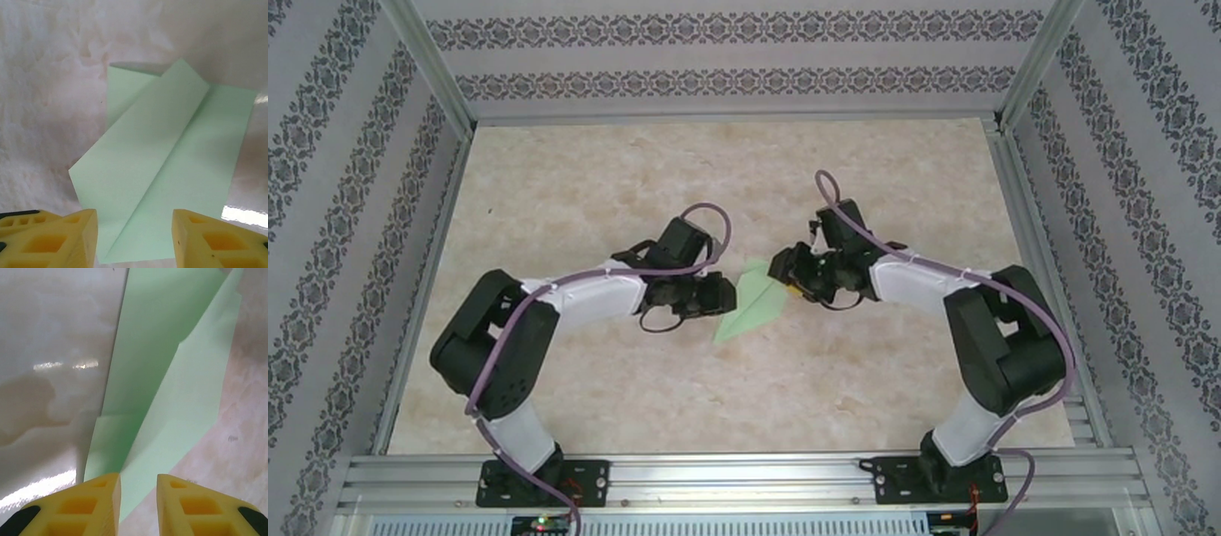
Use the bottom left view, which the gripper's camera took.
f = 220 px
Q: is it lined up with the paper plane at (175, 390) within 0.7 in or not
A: Nope
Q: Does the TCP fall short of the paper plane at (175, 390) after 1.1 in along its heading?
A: Yep
